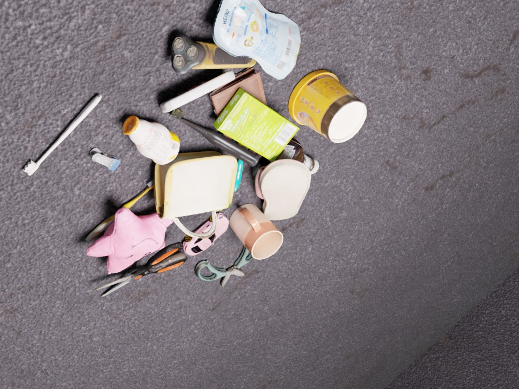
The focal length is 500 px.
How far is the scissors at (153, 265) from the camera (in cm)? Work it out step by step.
Opposite edges: (94, 290), (183, 251)
Actual size parallel to the image plane ≈ 21.1 cm
Size in pixels = √((183 − 94)² + (290 − 251)²) = 97 px
Distance from the camera = focal length × actual size / size in pixels = 500 × 21.1 / 97 = 108.8 cm
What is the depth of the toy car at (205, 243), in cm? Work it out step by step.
Opposite edges: (184, 251), (228, 219)
Actual size parallel to the image plane ≈ 12.2 cm
Size in pixels = √((228 − 184)² + (251 − 219)²) = 54 px
Distance from the camera = focal length × actual size / size in pixels = 500 × 12.2 / 54 = 113.0 cm
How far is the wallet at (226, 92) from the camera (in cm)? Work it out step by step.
Opposite edges: (208, 97), (263, 84)
Actual size parallel to the image plane ≈ 10.5 cm
Size in pixels = √((263 − 208)² + (97 − 84)²) = 57 px
Distance from the camera = focal length × actual size / size in pixels = 500 × 10.5 / 57 = 92.1 cm
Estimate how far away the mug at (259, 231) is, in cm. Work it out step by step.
Opposite edges: (235, 210), (275, 253)
Actual size parallel to the image plane ≈ 13.2 cm
Size in pixels = √((275 − 235)² + (253 − 210)²) = 59 px
Distance from the camera = focal length × actual size / size in pixels = 500 × 13.2 / 59 = 111.9 cm
